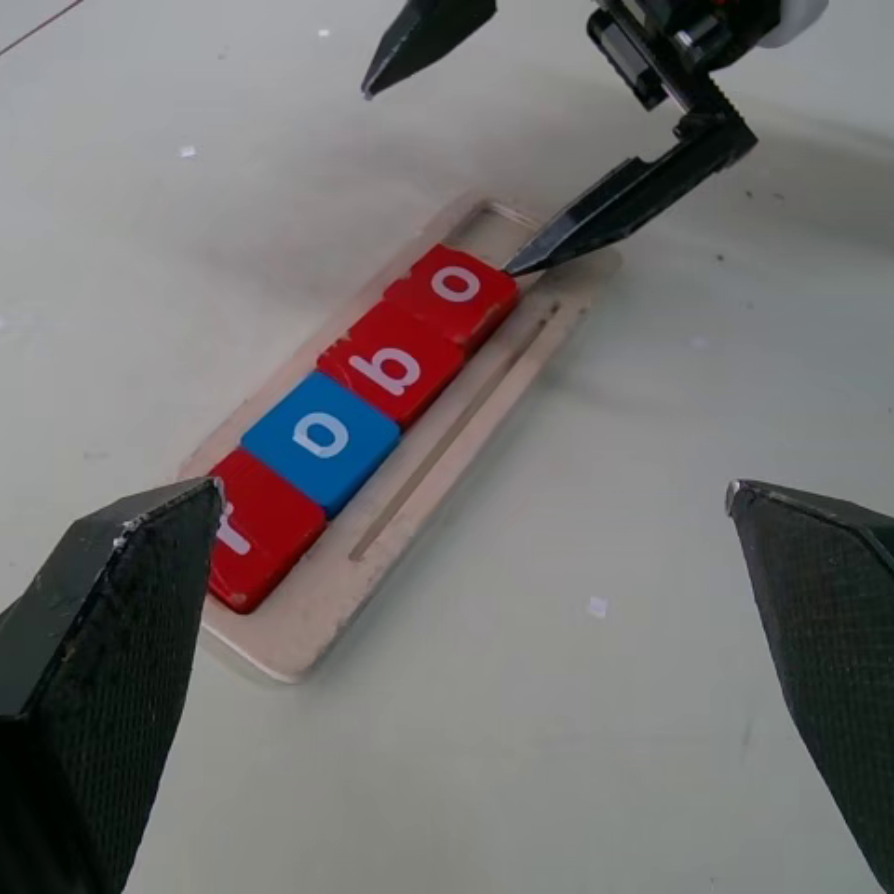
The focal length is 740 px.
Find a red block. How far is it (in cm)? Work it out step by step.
Pixel: (393, 362)
Edge pixels: (349, 330), (439, 394)
Size in pixels = √((439 − 349)² + (394 − 330)²) = 110 px
Real size ≈ 3.3 cm
Depth = focal length × real size ÷ size in pixels = 740 × 3.3 ÷ 110 = 22.2 cm
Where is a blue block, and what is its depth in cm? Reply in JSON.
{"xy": [323, 436], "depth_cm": 19.8}
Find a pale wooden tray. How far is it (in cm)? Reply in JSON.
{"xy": [302, 619], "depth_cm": 17.6}
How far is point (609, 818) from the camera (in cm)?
15.8
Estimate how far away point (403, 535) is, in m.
0.188
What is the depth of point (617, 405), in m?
0.215
